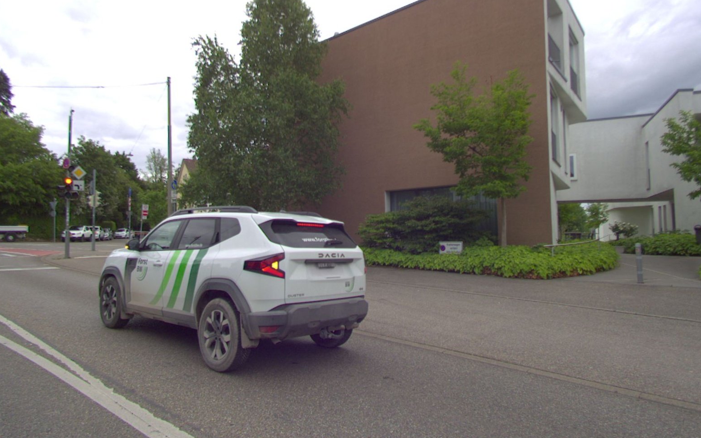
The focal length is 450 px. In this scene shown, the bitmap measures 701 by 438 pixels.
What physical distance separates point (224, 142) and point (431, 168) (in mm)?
7774

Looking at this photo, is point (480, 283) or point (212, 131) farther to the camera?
point (212, 131)

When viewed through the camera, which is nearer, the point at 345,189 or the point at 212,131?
the point at 212,131

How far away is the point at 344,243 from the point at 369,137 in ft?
51.5

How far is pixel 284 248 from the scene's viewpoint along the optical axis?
4025 mm

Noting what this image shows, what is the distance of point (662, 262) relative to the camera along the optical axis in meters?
14.4

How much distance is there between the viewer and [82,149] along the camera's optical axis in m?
50.8

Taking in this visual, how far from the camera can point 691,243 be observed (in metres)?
16.5

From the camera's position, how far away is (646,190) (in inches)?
1050

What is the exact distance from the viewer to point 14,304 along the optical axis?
24.5 feet

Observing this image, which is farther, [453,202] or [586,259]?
[453,202]

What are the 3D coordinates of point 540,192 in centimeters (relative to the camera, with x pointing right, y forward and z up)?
(605, 1479, 82)

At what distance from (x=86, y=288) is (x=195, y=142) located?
27.9 feet

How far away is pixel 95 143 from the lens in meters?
50.3

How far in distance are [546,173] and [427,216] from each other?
3.93 m

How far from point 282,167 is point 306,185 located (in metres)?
1.71

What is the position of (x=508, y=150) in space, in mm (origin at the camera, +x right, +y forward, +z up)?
(4516, 13156, 1899)

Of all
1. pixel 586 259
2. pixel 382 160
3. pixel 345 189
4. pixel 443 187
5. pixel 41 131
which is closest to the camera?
pixel 586 259

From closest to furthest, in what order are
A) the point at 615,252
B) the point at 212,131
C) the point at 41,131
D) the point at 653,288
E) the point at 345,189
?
the point at 653,288 < the point at 615,252 < the point at 212,131 < the point at 345,189 < the point at 41,131

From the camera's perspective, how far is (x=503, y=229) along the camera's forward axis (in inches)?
538

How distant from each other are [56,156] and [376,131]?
38.9 metres

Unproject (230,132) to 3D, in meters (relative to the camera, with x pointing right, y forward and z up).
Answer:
(-5.10, 18.76, 3.57)

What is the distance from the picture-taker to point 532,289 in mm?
10342
